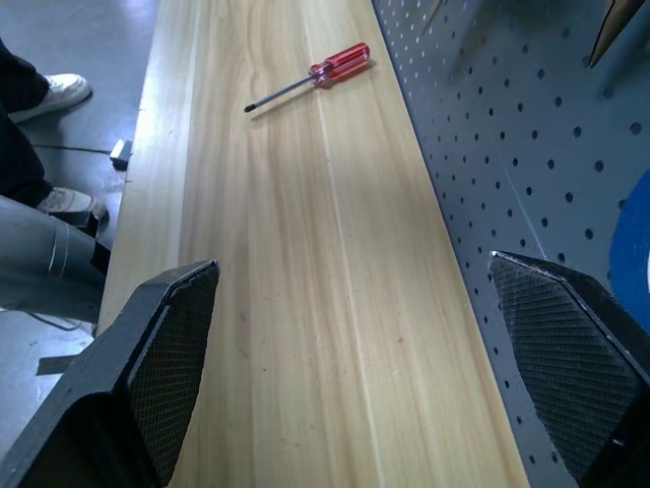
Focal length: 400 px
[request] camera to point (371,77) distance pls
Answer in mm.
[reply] Roughly 464 mm.
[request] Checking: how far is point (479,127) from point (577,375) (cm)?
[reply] Estimated: 28.3 cm.
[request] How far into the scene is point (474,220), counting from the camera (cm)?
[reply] Depth: 32.1 cm.
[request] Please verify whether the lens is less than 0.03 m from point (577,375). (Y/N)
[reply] N.
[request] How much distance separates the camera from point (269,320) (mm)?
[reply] It's 302 mm away.
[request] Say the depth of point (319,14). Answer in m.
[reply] Depth: 0.528 m.
